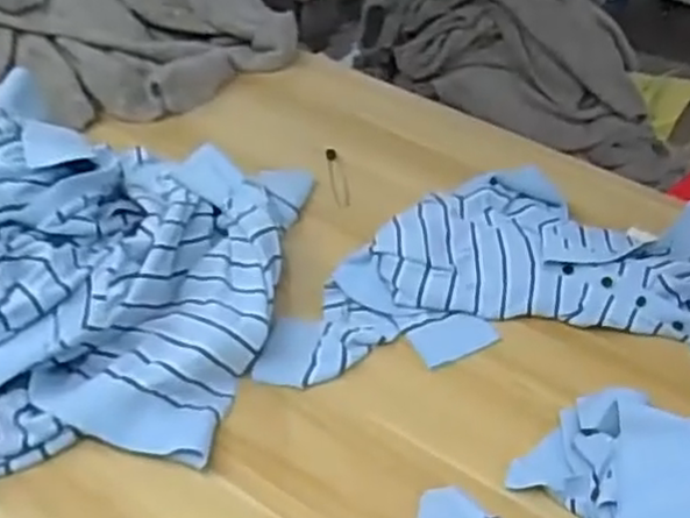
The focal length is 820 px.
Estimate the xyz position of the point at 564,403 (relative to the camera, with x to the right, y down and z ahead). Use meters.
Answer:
(0.235, 0.154, 0.842)

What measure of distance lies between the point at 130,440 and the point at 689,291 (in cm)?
63.7

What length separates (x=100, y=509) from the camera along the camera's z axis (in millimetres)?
835

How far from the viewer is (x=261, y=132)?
1.346m

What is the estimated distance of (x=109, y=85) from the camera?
136.8 cm

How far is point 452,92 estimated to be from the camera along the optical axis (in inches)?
88.03

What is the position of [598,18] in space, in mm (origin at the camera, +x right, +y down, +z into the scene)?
(707, -667, 2257)

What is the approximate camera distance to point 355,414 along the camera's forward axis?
0.893 m

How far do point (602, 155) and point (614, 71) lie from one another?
0.753ft

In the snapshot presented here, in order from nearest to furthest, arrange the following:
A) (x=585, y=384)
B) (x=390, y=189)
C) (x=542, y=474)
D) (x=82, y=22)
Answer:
(x=542, y=474), (x=585, y=384), (x=390, y=189), (x=82, y=22)

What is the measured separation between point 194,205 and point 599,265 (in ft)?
1.609

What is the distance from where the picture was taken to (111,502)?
2.752 ft

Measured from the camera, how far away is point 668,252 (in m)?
0.998

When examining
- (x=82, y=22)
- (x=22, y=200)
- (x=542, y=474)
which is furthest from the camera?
(x=82, y=22)

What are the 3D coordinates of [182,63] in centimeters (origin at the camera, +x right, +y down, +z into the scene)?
(-22.8, -28.6, 135.1)

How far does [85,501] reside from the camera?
33.27 inches

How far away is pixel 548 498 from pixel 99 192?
2.047 feet

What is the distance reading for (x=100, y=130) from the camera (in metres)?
1.367

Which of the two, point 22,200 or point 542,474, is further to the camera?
point 22,200

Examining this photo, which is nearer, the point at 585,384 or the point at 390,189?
the point at 585,384

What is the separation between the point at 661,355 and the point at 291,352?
417mm

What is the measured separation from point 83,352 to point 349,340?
27.5cm
